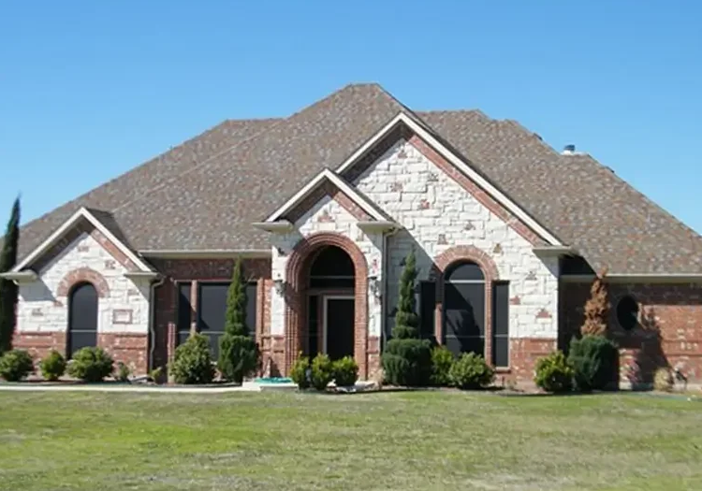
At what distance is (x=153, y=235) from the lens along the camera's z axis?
1444 inches

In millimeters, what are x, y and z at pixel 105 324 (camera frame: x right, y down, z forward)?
(-7302, 2336, 35820)

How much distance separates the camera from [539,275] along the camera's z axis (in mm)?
33007

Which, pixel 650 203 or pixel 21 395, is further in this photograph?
pixel 650 203

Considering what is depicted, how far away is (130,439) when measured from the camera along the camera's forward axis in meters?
20.2

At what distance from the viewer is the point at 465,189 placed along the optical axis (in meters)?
33.5

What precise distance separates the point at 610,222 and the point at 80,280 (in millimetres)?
15942

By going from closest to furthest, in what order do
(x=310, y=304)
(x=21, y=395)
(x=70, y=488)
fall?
1. (x=70, y=488)
2. (x=21, y=395)
3. (x=310, y=304)

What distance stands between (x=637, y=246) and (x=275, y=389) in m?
11.5

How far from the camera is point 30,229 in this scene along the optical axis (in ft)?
132

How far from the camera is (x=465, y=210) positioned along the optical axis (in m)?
33.5

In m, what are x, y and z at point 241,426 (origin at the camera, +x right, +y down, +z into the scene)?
(-2.02, 3.36, 22.30)

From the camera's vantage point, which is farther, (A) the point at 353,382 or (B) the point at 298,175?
(B) the point at 298,175

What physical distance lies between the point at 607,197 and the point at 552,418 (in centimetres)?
1408

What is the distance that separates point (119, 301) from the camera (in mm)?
35713

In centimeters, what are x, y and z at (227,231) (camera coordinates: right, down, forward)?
(-370, -42, 3611)

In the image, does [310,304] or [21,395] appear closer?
[21,395]

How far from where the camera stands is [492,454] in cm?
1865

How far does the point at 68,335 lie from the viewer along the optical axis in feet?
118

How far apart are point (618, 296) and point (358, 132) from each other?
1049cm

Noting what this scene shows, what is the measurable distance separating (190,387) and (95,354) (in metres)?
3.63

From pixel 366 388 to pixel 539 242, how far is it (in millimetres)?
6291

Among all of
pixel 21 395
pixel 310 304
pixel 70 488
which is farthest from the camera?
pixel 310 304
